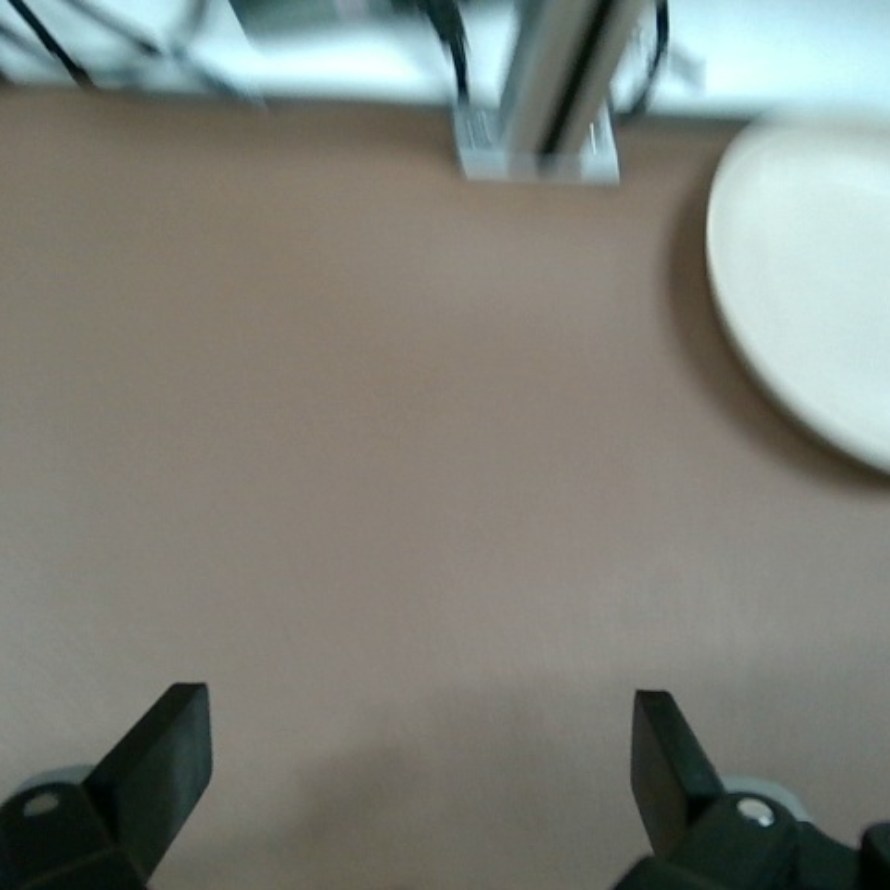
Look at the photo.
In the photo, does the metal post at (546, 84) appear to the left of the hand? No
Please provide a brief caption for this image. Robot gripper above a nearly empty brown tabletop
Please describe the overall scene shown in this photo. Two black gripper fingers extend into view from the bottom corners above a mostly bare, brownish surface. A white, round, plate-like object is partly visible at the right edge. Along the top, a metal post stands at the edge of the surface, with dark cables and a bright area beyond it.
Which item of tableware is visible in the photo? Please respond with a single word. Plate
